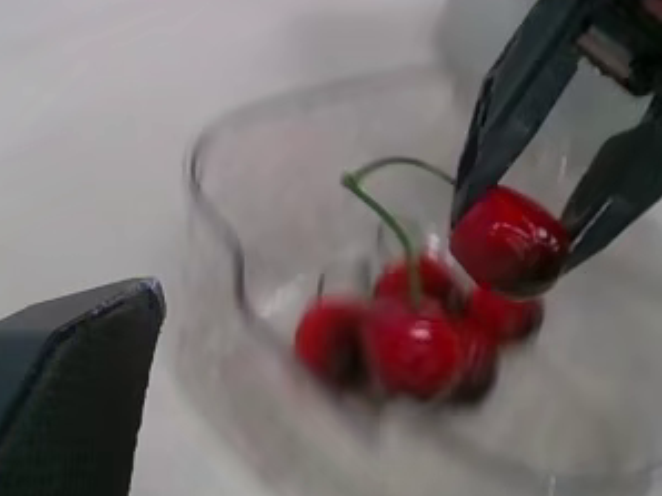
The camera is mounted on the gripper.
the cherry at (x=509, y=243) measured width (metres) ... 0.027
